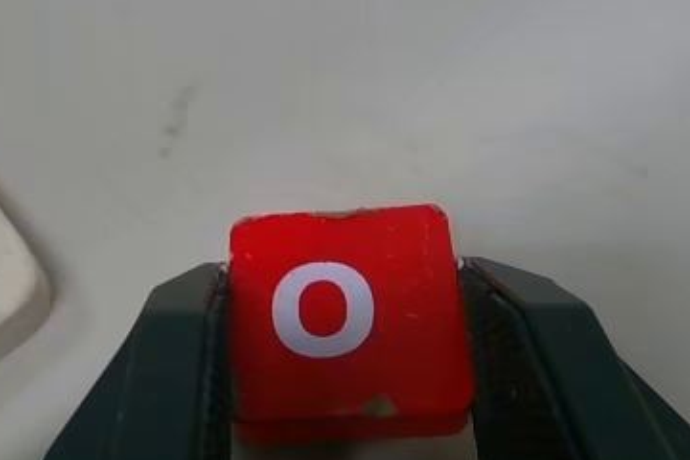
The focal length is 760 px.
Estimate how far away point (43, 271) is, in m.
0.114
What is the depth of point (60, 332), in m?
0.108
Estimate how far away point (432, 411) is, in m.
0.085
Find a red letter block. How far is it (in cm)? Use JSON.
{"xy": [345, 305], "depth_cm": 9.1}
